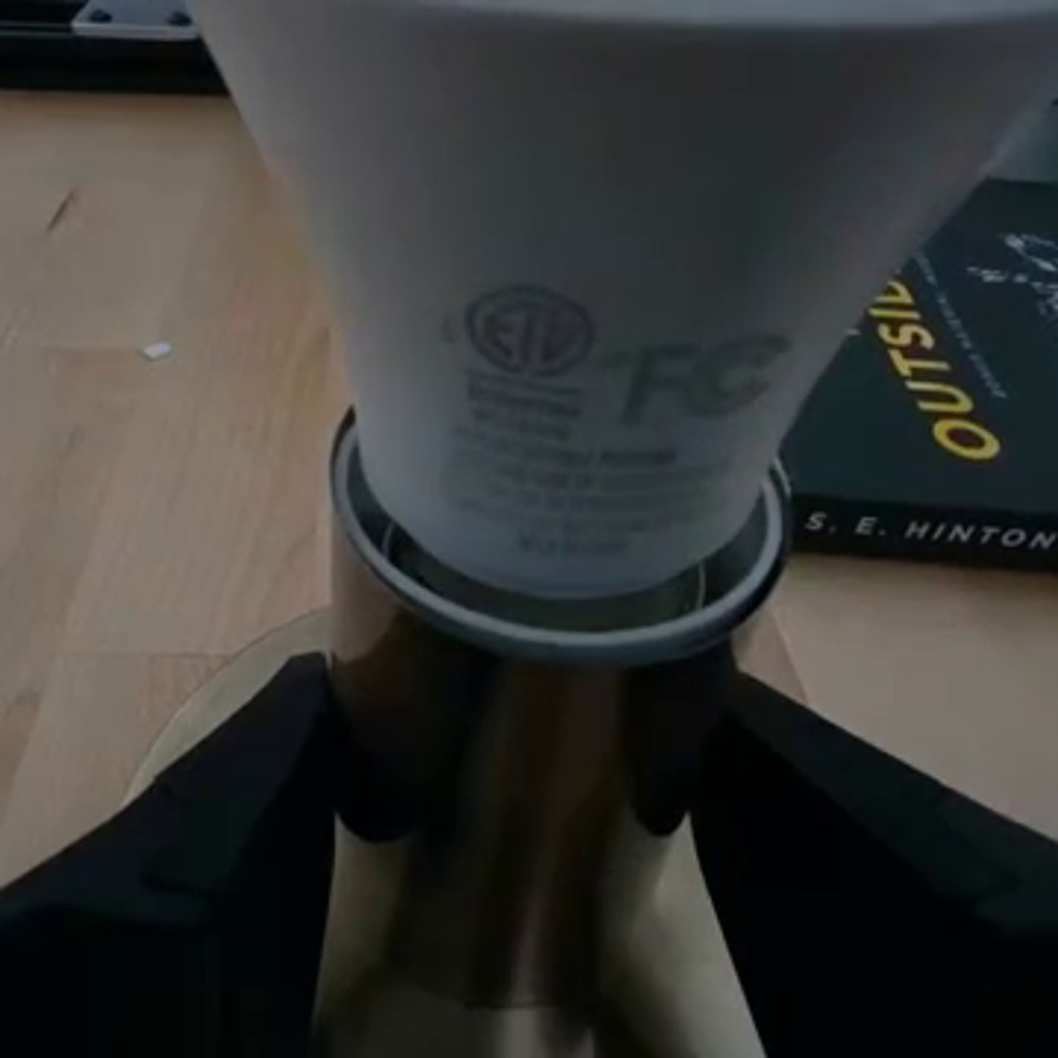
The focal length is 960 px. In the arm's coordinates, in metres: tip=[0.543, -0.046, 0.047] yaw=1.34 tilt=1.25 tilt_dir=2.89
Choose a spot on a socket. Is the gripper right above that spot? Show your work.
Socket: pixel (521, 856)
Going straight down, the gripper lands at: (472, 918)
Offset right in the image ~ -0.001 m
Offset up in the image ~ -0.024 m, after correcting for the viewing angle (in raw pixels, the point is above the landing spot)
Image right, in the arm's axes = (cos(yaw), sin(yaw)) = (cos(1.34), sin(1.34)) = (0.229, 0.973)
Image up, in the arm's axes = (-sin(yaw), cos(yaw)) = (-0.973, 0.229)
Move = offset right * image right + offset up * image up = -0.001 * (0.229, 0.973) + (-0.024) * (-0.973, 0.229) = (0.023, -0.006) m
Goal = tip + move = (0.543, -0.046) + (0.023, -0.006) = (0.566, -0.052) m
Length of the move = sqrt(0.023**2 + (-0.006)**2) = 0.024 m
Lined up (within 0.02 m)? 0.024 >= 0.02, so no
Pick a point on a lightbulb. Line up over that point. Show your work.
Lightbulb: pixel (609, 268)
Going straight down, the gripper lands at: (472, 918)
Offset right in the image ~ -0.004 m
Offset up in the image ~ -0.027 m, after correcting for the viewing angle (in raw pixels, the point is above the landing spot)
Image right, in the arm's axes = (cos(yaw), sin(yaw)) = (cos(1.34), sin(1.34)) = (0.229, 0.973)
Image up, in the arm's axes = (-sin(yaw), cos(yaw)) = (-0.973, 0.229)
Move = offset right * image right + offset up * image up = -0.004 * (0.229, 0.973) + (-0.027) * (-0.973, 0.229) = (0.025, -0.010) m
Goal = tip + move = (0.543, -0.046) + (0.025, -0.010) = (0.568, -0.056) m
Length of the move = sqrt(0.025**2 + (-0.010)**2) = 0.027 m
Already lined up (within 0.02 m)? 0.027 >= 0.02, so no
